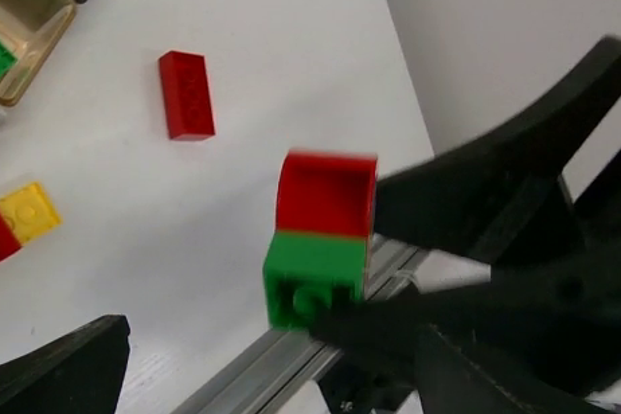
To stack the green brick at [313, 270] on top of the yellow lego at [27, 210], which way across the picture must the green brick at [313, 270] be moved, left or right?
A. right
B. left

B

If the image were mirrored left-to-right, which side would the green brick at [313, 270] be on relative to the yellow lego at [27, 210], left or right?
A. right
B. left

B

